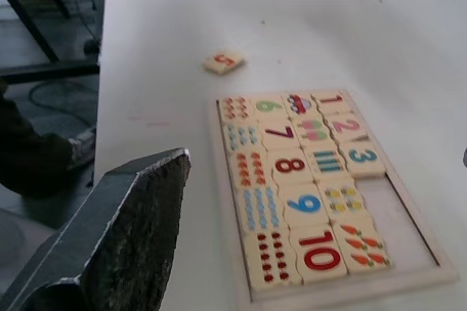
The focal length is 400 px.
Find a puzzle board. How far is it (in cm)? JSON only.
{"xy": [325, 227], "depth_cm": 24.5}
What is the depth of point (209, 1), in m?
0.517
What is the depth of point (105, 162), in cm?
28.1
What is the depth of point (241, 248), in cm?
23.3
